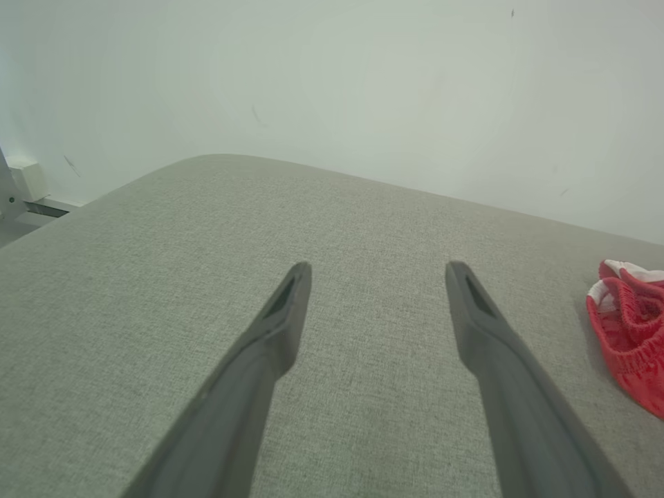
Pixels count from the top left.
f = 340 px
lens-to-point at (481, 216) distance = 0.402 meters
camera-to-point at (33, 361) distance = 0.210 meters
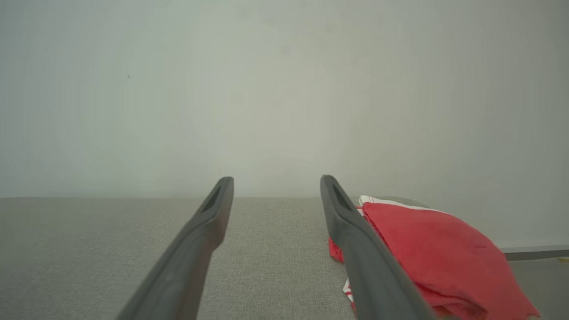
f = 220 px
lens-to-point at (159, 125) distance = 0.558 meters
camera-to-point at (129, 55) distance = 0.499 meters
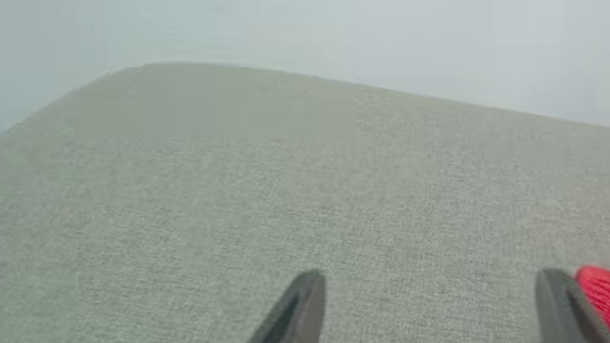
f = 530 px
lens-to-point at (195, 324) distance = 0.247 meters
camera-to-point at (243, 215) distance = 0.314 meters
